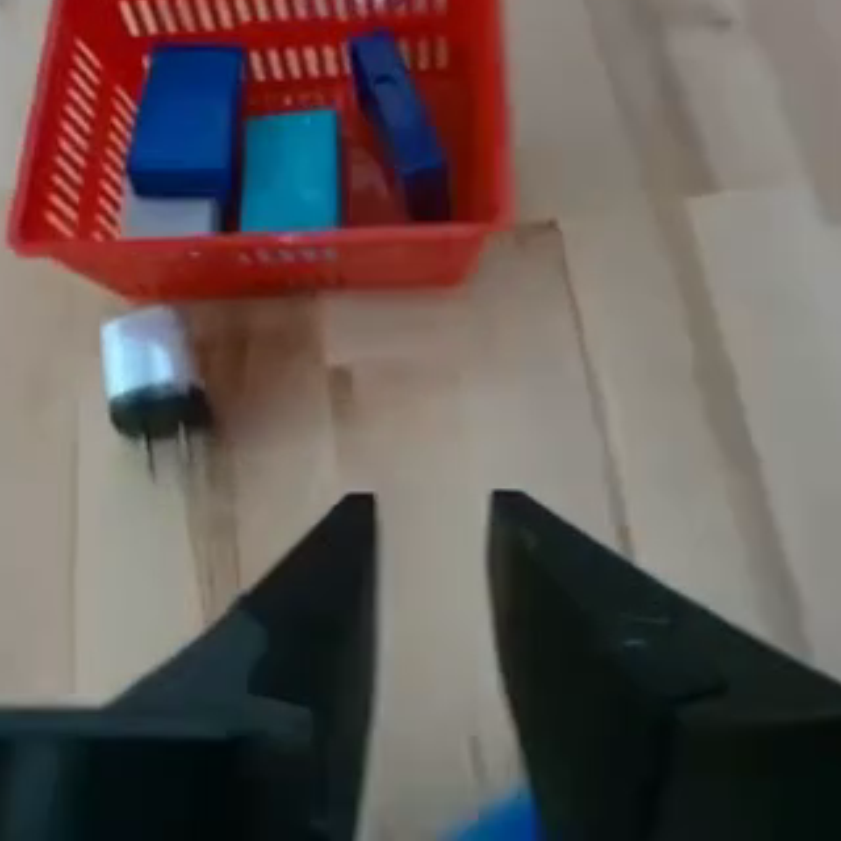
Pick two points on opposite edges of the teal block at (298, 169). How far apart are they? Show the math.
Real size: about 3.3 cm
Edges: (245, 169), (337, 169)
Apparent size = 337 - 245 = 92 px
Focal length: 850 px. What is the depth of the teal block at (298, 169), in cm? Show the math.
Distance from the camera = focal length * real size / apparent size = 850 * 3.3 / 92 = 30.5 cm
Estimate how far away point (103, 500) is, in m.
0.28
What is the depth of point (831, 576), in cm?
24.9
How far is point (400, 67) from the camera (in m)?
0.29
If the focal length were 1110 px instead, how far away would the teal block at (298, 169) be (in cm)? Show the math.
Distance from the camera = focal length * real size / apparent size = 1110 * 3.3 / 92 = 39.8 cm
